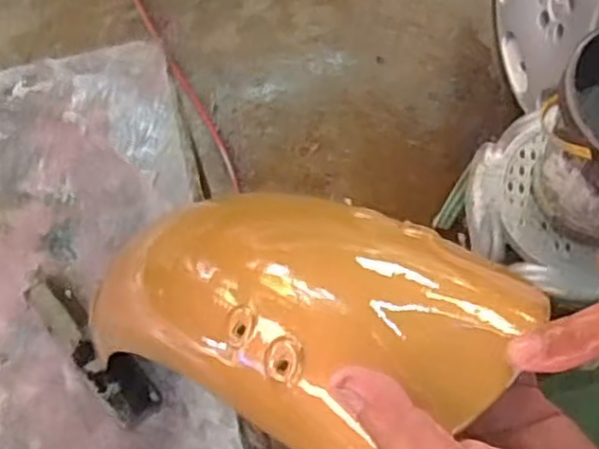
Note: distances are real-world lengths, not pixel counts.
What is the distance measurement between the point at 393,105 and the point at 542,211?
646 millimetres

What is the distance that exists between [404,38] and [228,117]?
443mm

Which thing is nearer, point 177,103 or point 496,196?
point 177,103

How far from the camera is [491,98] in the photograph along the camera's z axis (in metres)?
1.543

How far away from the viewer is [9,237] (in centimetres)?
69.5

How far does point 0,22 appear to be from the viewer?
5.561 feet

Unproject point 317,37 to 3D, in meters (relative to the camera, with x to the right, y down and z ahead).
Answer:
(0.041, -0.434, 1.667)

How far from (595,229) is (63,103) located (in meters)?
0.673

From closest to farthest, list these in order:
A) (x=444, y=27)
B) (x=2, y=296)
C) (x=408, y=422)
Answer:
(x=408, y=422), (x=2, y=296), (x=444, y=27)

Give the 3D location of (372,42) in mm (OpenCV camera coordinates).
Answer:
(167, -419, 1644)

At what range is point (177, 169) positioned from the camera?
0.720 metres

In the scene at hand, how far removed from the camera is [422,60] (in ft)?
5.300

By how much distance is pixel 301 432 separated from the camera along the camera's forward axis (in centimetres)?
32.0

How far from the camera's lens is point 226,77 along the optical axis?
162.9 cm

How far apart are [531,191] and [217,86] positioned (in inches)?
32.52

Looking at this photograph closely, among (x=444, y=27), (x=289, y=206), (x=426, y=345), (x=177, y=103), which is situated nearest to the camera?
(x=426, y=345)

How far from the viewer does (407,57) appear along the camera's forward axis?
1.624 m

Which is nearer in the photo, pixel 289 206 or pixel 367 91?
pixel 289 206

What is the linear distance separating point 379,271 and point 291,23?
4.625ft

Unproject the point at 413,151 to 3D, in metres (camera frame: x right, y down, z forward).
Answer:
(0.247, -0.159, 1.541)

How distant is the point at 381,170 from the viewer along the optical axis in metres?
1.530

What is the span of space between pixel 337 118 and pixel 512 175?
605 mm

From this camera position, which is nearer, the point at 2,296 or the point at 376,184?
the point at 2,296
